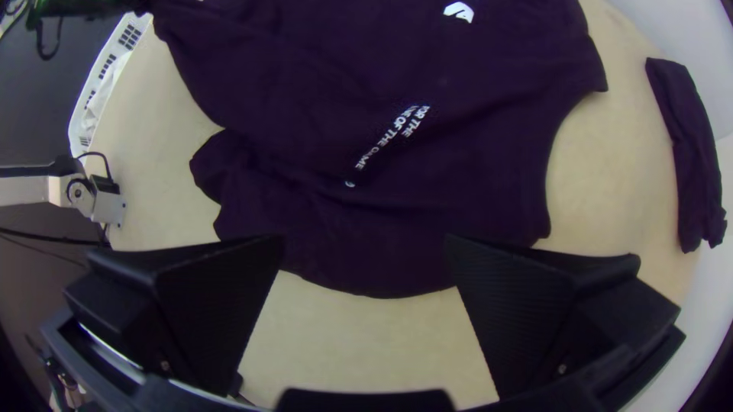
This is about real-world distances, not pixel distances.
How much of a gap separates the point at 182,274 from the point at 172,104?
377 mm

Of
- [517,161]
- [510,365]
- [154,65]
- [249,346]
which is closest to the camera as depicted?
[510,365]

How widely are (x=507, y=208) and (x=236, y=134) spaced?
26.8 centimetres

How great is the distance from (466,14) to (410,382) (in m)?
0.389

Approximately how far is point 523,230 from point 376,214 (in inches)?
4.92

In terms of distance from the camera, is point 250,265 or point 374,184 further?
point 374,184

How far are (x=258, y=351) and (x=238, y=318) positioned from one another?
227 millimetres

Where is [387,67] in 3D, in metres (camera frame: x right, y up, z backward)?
(0.019, 0.103, -0.237)

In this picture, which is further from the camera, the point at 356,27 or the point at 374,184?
the point at 356,27

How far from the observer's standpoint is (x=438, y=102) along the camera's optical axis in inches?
8.63

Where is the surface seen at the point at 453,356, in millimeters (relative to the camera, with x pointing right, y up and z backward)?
(80, -169, -191)

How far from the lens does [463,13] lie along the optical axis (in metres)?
0.239

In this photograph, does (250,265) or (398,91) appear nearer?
(250,265)

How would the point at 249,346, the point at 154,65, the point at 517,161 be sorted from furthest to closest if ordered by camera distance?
the point at 154,65 > the point at 249,346 > the point at 517,161

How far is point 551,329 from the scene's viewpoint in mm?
42

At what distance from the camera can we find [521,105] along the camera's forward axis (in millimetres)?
211

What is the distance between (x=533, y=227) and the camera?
0.185 metres

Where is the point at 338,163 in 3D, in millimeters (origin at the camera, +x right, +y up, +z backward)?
(-24, 10, -221)

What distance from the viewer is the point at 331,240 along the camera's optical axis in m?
0.205

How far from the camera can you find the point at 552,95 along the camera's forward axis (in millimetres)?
207

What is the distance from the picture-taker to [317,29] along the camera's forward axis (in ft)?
0.854

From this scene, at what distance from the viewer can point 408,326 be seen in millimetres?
205

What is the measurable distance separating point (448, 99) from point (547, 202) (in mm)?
135
